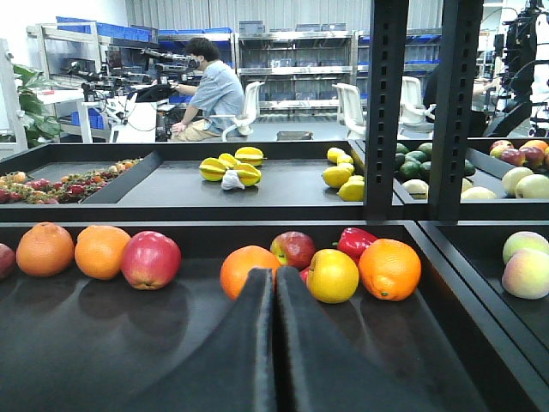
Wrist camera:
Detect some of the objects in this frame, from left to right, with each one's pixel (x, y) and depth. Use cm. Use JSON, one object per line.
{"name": "orange fruit", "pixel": [46, 249], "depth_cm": 73.4}
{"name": "orange fruit", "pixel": [99, 250], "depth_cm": 71.2}
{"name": "red apple", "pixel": [150, 260], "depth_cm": 67.7}
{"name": "orange fruit", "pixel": [236, 267], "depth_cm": 62.8}
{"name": "red apple", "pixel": [296, 249], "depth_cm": 72.2}
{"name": "yellow lemon", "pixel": [333, 154], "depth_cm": 146.9}
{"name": "yellow lemon", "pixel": [334, 177], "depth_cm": 120.8}
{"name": "red bell pepper", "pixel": [352, 241], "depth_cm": 74.1}
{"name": "yellow lemon", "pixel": [352, 190], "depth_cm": 108.5}
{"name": "orange fruit", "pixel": [390, 269], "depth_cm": 63.1}
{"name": "red apple", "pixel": [513, 156], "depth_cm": 131.6}
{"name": "red apple", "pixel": [534, 157], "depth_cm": 134.5}
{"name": "orange fruit", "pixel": [540, 144], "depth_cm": 141.4}

